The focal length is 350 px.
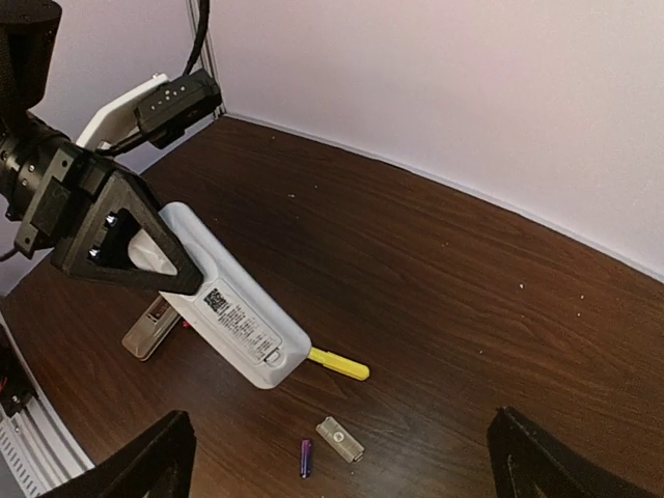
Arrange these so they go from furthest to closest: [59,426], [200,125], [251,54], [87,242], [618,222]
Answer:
[200,125], [251,54], [618,222], [59,426], [87,242]

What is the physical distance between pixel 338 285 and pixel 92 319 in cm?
39.2

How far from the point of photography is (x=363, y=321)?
0.456 metres

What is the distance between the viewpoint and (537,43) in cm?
40.8

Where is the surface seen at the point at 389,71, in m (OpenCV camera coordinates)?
(0.095, -0.318, 0.579)

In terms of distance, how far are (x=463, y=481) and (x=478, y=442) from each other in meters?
0.051

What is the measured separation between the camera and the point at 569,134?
469 millimetres

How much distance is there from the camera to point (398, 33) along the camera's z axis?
0.521 m

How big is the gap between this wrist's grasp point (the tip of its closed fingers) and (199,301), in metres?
0.137

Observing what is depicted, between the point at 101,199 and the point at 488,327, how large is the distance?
0.457 m

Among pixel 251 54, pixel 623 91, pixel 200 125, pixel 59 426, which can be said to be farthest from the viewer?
pixel 200 125

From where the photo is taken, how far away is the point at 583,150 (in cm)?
47.0

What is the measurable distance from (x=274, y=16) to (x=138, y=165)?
1.449 ft

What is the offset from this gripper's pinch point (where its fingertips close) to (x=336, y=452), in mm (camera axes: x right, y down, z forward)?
(-2, 173, 252)

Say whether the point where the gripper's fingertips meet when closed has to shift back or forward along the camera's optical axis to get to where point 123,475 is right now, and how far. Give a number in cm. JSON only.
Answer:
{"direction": "back", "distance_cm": 3.7}

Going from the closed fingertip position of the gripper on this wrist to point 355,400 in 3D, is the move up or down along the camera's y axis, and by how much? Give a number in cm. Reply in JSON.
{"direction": "down", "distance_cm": 12.6}

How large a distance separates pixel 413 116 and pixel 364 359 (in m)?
0.441

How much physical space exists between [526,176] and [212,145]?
0.662 metres

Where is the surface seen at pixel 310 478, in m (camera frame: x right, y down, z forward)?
(-0.028, 0.251, 0.324)

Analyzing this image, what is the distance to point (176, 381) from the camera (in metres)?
0.398

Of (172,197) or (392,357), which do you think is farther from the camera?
(172,197)

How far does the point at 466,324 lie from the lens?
0.448 m

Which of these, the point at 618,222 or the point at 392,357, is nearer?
the point at 392,357

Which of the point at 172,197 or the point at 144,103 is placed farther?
the point at 172,197

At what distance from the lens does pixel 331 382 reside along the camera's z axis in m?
0.402

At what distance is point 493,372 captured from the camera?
0.398m

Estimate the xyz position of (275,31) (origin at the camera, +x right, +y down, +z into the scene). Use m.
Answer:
(-0.129, -0.451, 0.637)
